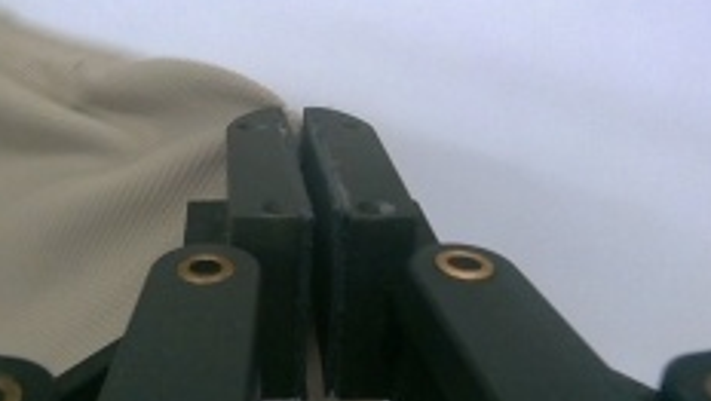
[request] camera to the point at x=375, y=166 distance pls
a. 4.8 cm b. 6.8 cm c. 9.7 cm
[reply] c
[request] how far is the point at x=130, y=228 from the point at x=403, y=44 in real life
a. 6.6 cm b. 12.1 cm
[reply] b
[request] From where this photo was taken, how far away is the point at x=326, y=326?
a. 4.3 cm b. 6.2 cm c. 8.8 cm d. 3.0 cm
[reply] c
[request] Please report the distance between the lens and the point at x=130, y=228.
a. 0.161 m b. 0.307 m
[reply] a
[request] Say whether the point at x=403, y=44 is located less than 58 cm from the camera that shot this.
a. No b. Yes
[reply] b
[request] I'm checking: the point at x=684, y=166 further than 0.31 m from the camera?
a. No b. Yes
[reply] a
